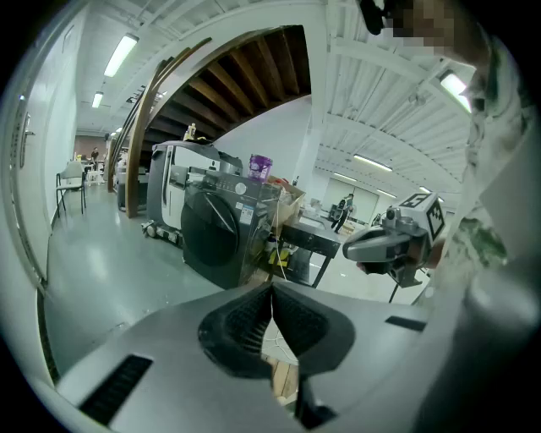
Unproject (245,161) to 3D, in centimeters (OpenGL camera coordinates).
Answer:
(-42.3, 102.1, -212.0)

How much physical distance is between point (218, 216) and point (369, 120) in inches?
129.70

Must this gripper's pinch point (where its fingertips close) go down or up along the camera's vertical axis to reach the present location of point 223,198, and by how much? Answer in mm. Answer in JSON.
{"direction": "up", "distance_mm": 177}

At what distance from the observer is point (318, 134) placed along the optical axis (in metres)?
2.401

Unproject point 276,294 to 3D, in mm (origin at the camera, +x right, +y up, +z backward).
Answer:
(6, -63, -97)

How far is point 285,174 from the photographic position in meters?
2.067

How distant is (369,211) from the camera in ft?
13.670

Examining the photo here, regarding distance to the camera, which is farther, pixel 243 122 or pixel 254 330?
pixel 243 122

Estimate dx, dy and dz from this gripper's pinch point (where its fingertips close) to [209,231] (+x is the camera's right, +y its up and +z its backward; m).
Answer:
(-0.407, -0.030, -0.686)

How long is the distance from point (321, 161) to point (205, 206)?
15.260 ft

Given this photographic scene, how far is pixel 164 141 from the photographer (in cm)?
157.1

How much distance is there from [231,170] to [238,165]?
18.2 cm

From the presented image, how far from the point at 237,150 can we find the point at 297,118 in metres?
1.202

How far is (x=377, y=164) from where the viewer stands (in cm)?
298.3

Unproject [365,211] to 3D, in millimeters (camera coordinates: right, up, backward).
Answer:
(3678, 297, -4205)

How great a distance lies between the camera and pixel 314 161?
2.575m

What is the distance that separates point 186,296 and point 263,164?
44.37 inches

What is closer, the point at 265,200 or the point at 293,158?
the point at 265,200

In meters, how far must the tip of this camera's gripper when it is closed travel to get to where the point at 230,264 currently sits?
0.812

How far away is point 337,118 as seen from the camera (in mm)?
2213

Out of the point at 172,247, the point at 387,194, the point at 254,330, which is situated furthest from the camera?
the point at 387,194

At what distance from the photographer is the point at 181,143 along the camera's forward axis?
95.7cm

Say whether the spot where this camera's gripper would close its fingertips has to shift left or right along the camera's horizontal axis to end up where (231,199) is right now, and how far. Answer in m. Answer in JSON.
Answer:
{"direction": "left", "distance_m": 0.233}

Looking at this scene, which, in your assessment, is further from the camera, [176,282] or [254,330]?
[176,282]

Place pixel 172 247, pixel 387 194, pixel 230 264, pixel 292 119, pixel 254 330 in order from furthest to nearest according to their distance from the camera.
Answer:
pixel 387 194 → pixel 292 119 → pixel 172 247 → pixel 230 264 → pixel 254 330

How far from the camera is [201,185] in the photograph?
0.775 m

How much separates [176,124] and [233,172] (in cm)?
128.3
